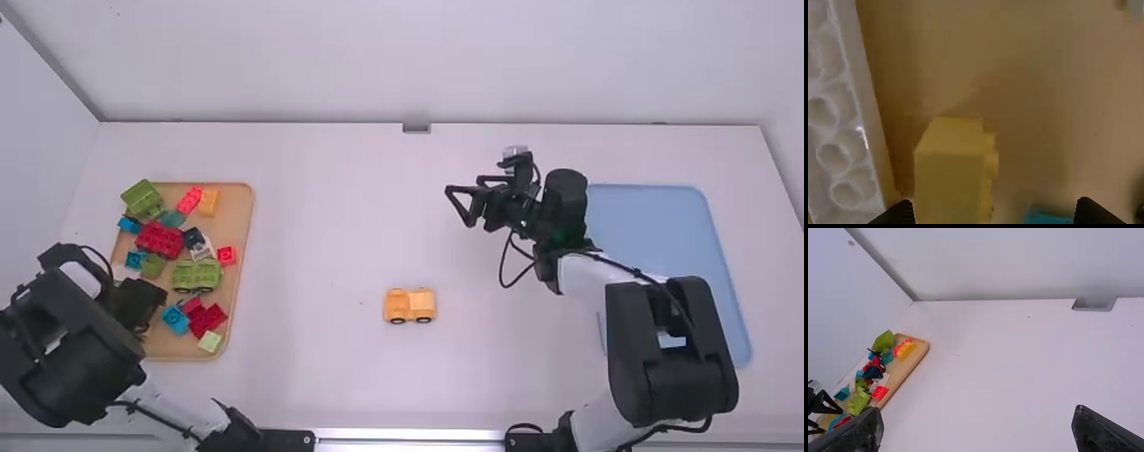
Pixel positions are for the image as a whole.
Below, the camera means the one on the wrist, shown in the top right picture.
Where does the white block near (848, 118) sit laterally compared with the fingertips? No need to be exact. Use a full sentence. The side offset from the fingertips to the white block near (848, 118) works out to 0.05 metres to the left.
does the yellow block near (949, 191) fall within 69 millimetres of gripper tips Yes.
